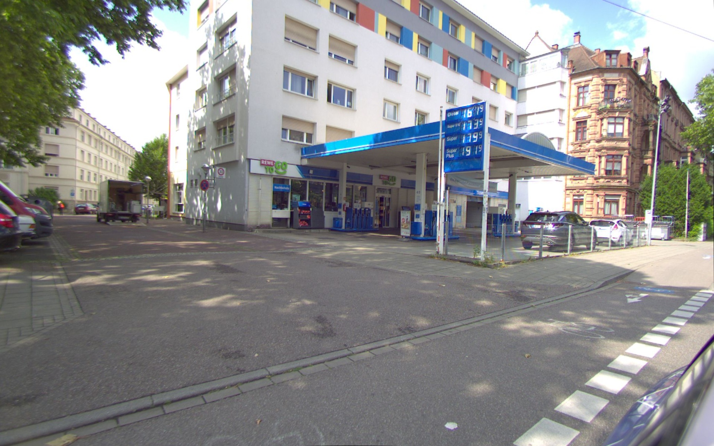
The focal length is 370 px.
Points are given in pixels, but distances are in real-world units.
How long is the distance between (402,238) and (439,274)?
10.1m

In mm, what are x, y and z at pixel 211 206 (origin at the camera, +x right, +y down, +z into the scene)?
(-9176, -786, 24060)

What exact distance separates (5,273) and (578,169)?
26958 mm

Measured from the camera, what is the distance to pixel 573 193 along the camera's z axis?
123 ft

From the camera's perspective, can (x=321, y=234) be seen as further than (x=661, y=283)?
Yes

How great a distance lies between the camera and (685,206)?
3013cm

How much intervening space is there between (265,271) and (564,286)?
659 centimetres

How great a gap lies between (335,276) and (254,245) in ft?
23.8

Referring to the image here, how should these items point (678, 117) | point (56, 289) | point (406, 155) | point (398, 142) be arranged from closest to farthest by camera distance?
point (56, 289)
point (398, 142)
point (406, 155)
point (678, 117)

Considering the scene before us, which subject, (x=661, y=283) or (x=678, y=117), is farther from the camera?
(x=678, y=117)

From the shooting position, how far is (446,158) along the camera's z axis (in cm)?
1097

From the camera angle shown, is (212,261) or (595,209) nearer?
(212,261)

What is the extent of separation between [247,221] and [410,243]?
365 inches

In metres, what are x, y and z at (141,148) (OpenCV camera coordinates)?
(-22.10, -7.11, 38.63)

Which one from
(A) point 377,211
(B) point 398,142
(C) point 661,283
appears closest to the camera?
(C) point 661,283

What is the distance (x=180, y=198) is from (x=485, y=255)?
92.4ft

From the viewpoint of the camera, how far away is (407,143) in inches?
642

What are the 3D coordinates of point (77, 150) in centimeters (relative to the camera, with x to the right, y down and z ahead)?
(-4297, -1033, 5786)

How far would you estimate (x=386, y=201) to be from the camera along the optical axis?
27690 millimetres

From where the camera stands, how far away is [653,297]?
7.32m

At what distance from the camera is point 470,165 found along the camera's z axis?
10373mm

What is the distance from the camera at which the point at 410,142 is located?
52.8 ft

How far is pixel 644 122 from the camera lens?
130ft
